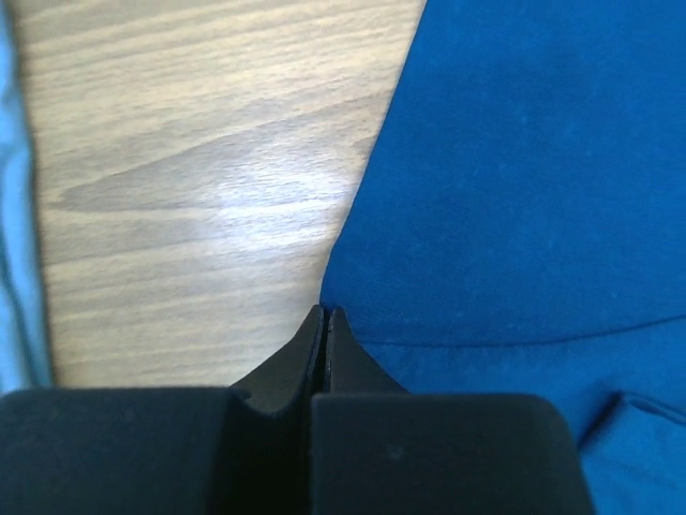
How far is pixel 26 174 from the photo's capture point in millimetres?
157

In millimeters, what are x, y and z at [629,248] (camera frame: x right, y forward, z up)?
(101, 147, 5)

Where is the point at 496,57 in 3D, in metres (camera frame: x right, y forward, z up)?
(0.051, 0.140, 0.069)

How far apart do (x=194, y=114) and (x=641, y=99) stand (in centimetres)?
15.4

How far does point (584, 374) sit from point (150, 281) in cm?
17.1

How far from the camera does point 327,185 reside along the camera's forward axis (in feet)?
0.506

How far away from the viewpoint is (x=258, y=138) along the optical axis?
0.500ft

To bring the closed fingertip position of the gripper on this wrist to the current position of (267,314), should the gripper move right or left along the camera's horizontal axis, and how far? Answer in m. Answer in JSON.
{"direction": "left", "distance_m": 0.025}

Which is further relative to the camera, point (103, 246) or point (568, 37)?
point (103, 246)

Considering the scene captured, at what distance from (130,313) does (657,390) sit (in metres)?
0.208

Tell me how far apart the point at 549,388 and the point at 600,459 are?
37 millimetres

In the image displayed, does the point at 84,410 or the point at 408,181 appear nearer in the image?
the point at 84,410

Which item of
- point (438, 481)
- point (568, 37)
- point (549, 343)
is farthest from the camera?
point (549, 343)

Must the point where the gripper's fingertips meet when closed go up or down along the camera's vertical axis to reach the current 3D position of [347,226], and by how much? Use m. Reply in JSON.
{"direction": "up", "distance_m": 0.032}

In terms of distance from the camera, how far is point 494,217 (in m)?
0.150

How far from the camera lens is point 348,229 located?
0.155m

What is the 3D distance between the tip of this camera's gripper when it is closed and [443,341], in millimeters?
47

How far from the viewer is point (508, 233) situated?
0.150m

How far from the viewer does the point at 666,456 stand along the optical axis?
0.522 feet

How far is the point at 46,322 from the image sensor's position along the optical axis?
17.3cm

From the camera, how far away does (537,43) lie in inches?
5.43

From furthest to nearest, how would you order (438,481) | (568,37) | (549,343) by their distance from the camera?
(549,343)
(568,37)
(438,481)

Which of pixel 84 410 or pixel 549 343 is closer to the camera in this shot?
pixel 84 410

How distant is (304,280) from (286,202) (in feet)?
0.100

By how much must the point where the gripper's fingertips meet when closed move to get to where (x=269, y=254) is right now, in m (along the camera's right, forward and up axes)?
(-0.023, 0.012, 0.022)

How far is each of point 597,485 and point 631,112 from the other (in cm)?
14.1

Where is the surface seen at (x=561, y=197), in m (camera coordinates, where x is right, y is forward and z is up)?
(0.076, 0.147, 0.023)
